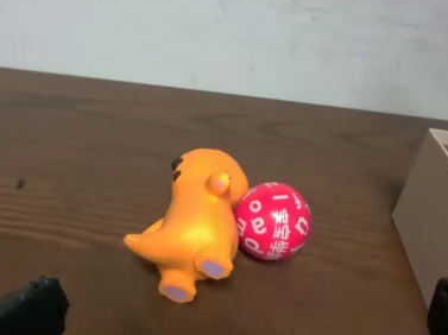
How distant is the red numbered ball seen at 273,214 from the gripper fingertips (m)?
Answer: Around 0.198 metres to the red numbered ball seen at 273,214.
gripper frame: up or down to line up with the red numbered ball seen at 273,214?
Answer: For pointing at the red numbered ball seen at 273,214, the required vertical shift in the gripper's frame is down.
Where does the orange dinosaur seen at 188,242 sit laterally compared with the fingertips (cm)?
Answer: About 3.4 centimetres to the left.
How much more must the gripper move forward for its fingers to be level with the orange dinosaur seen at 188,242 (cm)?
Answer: 13.4 centimetres more.
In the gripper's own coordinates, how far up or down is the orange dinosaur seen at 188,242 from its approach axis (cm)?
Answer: In gripper coordinates, the vertical correction needed to align with the orange dinosaur seen at 188,242 is 8.6 centimetres down.
